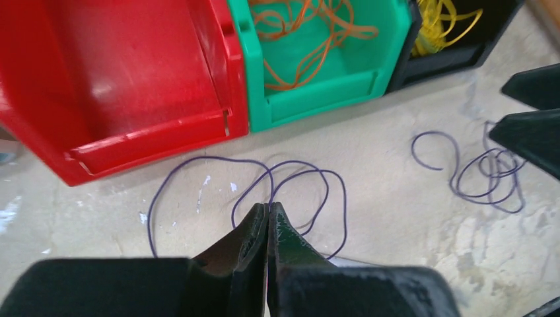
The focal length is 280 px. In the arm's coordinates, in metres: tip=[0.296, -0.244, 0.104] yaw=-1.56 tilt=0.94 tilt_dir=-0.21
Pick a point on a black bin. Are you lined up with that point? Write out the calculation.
Black bin: pixel (463, 56)
Going straight down, the gripper lands at: (242, 199)
Offset right in the image ~ 0.194 m
Offset up in the image ~ 0.130 m
Image right, in the arm's axes = (cos(yaw), sin(yaw)) = (cos(-1.56), sin(-1.56)) = (0.011, -1.000)
Image up, in the arm's axes = (-sin(yaw), cos(yaw)) = (1.000, 0.011)
Move = offset right * image right + offset up * image up = 0.194 * (0.011, -1.000) + 0.130 * (1.000, 0.011) = (0.132, -0.193) m
New position = tip + move = (0.296, -0.244) + (0.132, -0.193) = (0.428, -0.437) m
Length of the move = sqrt(0.132**2 + (-0.193)**2) = 0.234 m
Lined up (within 0.02 m)? 0.234 >= 0.02, so no
